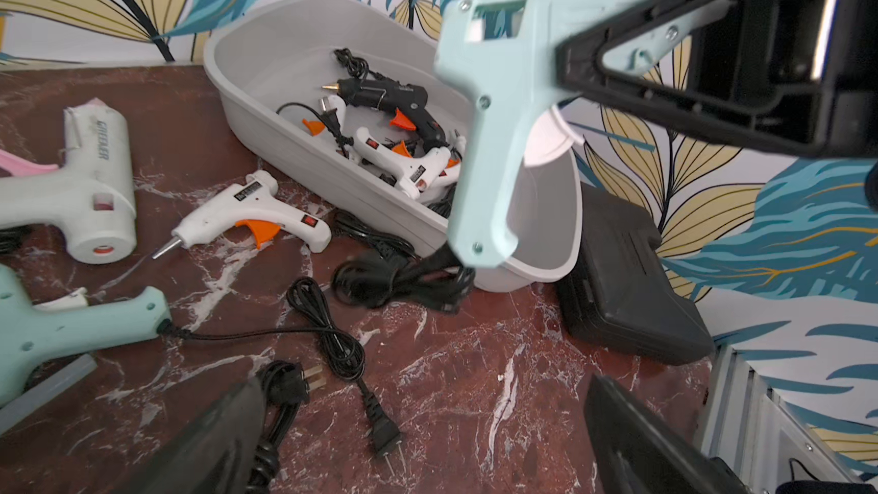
### can u tell if the black case @ <628, 280> is left or right of gripper
right

### how far do the fingers have to go forward to get to the black case @ <628, 280>
roughly 28.7 cm

